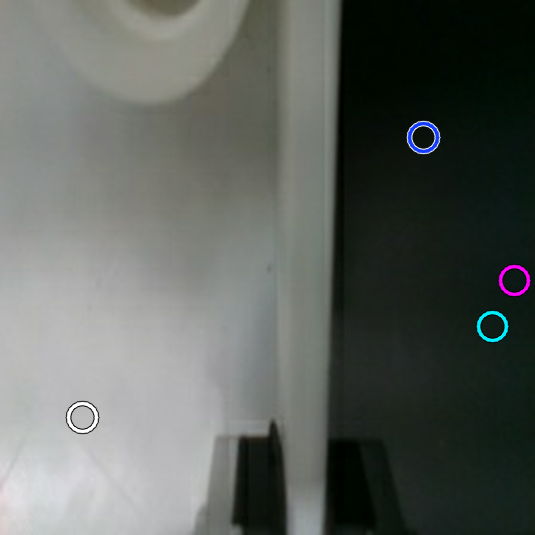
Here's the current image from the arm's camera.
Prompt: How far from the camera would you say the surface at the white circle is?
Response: Approximately 10.9 cm.

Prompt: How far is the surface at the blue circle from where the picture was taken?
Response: Approximately 9.4 cm.

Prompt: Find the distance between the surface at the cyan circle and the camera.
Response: 10.8 cm from the camera.

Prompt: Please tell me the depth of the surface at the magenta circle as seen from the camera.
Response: Depth: 10.5 cm.

